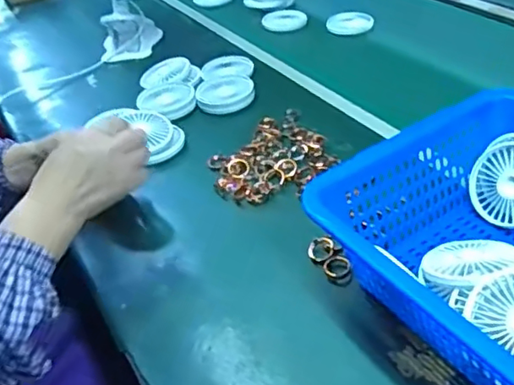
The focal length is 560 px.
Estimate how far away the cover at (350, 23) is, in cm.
108.5
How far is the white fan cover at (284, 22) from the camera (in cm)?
113.5
